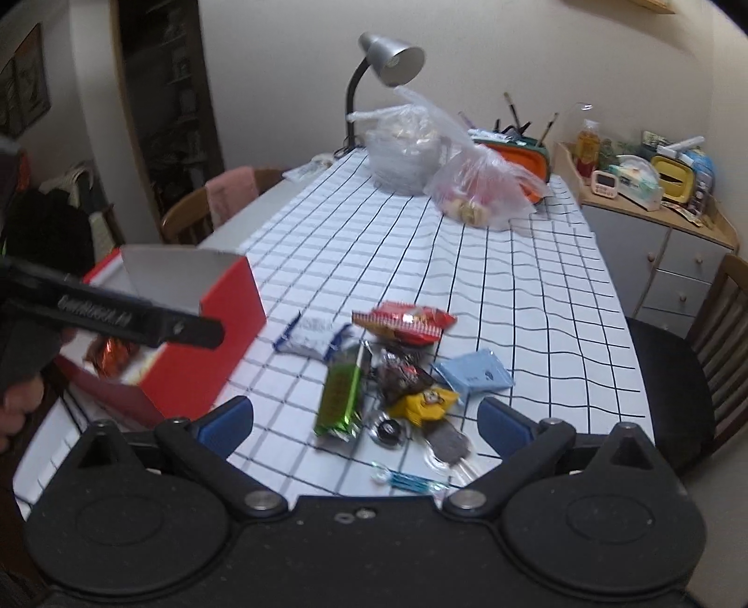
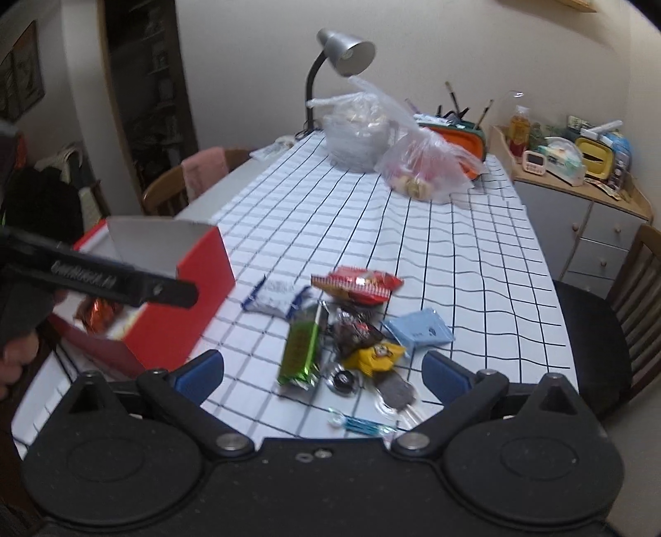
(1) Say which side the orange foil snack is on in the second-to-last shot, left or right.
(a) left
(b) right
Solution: a
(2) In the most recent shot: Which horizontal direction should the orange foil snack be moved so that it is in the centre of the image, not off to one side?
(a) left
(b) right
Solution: b
